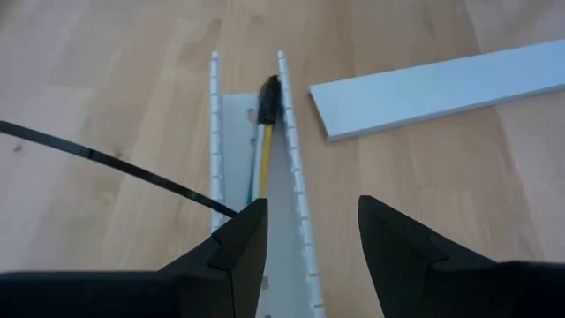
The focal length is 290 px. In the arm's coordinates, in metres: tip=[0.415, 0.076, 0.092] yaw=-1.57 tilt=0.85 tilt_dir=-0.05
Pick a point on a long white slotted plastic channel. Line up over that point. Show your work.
Long white slotted plastic channel: at (291, 294)
Going straight down, the gripper lands at: (299, 240)
Error right in the picture ≈ -0.001 m
Error up in the picture ≈ -0.024 m
Picture right, in the arm's axes = (cos(yaw), sin(yaw)) = (cos(-1.57), sin(-1.57)) = (0.001, -1.000)
Picture up, in the arm's axes = (-sin(yaw), cos(yaw)) = (1.000, 0.001)
Move = error right · picture right + error up · picture up = -0.001 · (0.001, -1.000) + (-0.024) · (1.000, 0.001) = (-0.024, 0.001) m
Target = tip + move = (0.415, 0.076) + (-0.024, 0.001) = (0.391, 0.077) m
Length of the move = √((-0.024)² + 0.001²) = 0.024 m
Lined up before moving (within 0.02 m)? 0.024 ≥ 0.02, so no
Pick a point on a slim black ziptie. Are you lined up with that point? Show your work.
Slim black ziptie: at (181, 190)
Going straight down, the gripper lands at: (299, 240)
Error right in the picture ≈ -0.059 m
Error up in the picture ≈ 0.018 m
Picture right, in the arm's axes = (cos(yaw), sin(yaw)) = (cos(-1.57), sin(-1.57)) = (0.001, -1.000)
Picture up, in the arm's axes = (-sin(yaw), cos(yaw)) = (1.000, 0.001)
Move = error right · picture right + error up · picture up = -0.059 · (0.001, -1.000) + 0.018 · (1.000, 0.001) = (0.018, 0.059) m
Target = tip + move = (0.415, 0.076) + (0.018, 0.059) = (0.433, 0.135) m
Length of the move = √(0.018² + 0.059²) = 0.062 m
Lined up (within 0.02 m)? 0.062 ≥ 0.02, so no
